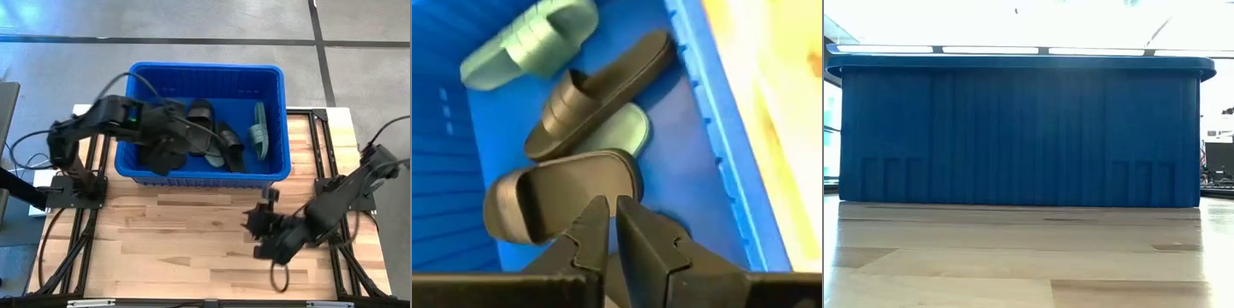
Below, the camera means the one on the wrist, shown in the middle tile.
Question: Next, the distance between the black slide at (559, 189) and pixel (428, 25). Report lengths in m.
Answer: approximately 0.299 m

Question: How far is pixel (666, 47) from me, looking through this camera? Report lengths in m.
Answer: approximately 0.392 m

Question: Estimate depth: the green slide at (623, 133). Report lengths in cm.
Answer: approximately 43.8 cm

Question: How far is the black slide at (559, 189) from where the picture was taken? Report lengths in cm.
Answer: approximately 43.3 cm

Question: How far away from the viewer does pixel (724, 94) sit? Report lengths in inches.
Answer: approximately 9.6 in

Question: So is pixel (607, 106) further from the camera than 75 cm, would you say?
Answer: no

